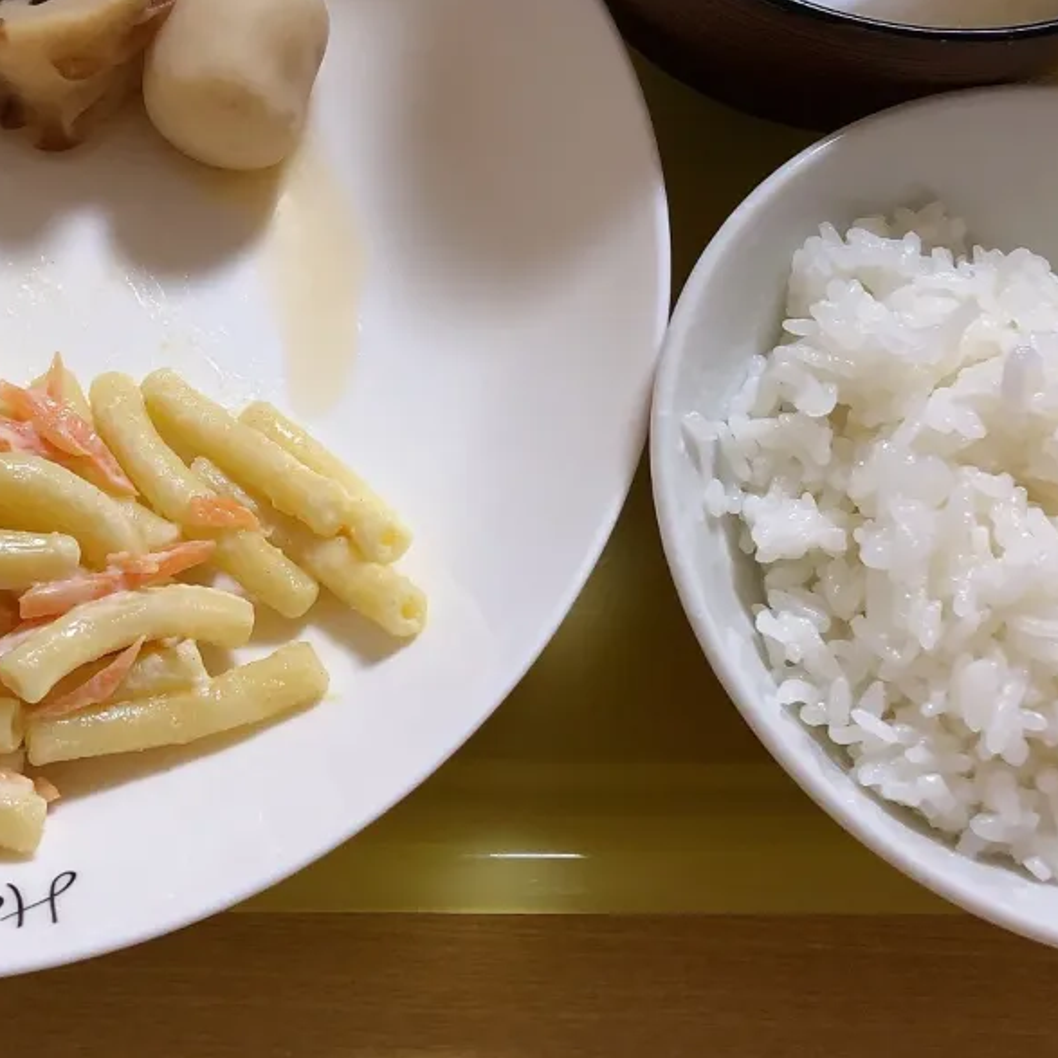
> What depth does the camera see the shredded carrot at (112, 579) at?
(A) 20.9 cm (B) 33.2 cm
(B) 33.2 cm
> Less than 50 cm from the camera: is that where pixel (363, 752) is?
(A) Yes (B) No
(A) Yes
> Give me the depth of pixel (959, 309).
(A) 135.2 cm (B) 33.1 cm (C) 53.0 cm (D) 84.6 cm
(B) 33.1 cm
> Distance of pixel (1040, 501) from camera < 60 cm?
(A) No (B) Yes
(B) Yes
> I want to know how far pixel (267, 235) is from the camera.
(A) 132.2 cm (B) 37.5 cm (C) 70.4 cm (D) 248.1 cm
(B) 37.5 cm
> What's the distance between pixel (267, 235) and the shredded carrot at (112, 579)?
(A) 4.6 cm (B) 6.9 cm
(B) 6.9 cm
